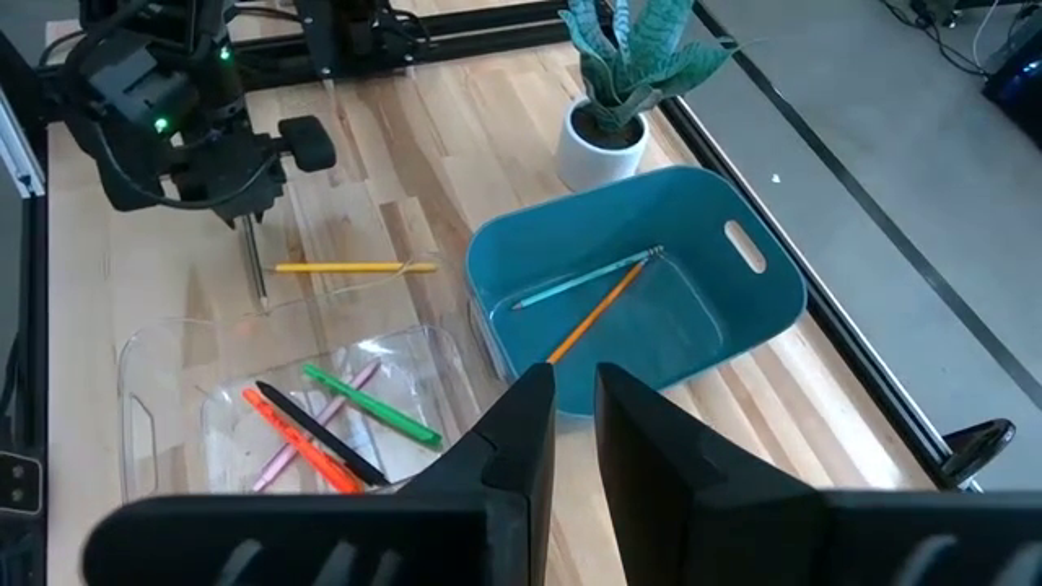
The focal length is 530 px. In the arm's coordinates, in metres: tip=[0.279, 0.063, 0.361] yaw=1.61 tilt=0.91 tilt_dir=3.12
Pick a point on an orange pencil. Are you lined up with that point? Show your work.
Orange pencil: at (337, 477)
Going straight down, the gripper lands at: (507, 556)
Gap right in the image ≈ -0.145 m
Gap up in the image ≈ 0.057 m
Image right, in the arm's axes = (cos(yaw), sin(yaw)) = (cos(1.61), sin(1.61)) = (-0.039, 0.999)
Image up, in the arm's axes = (-sin(yaw), cos(yaw)) = (-0.999, -0.039)
Move = gap right × image right + gap up × image up = -0.145 × (-0.039, 0.999) + 0.057 × (-0.999, -0.039) = (-0.051, -0.147) m
Target = tip + move = (0.279, 0.063) + (-0.051, -0.147) = (0.228, -0.084) m
Distance to move = √((-0.051)² + (-0.147)²) = 0.156 m
Lined up (within 0.02 m)? 0.156 ≥ 0.02, so no
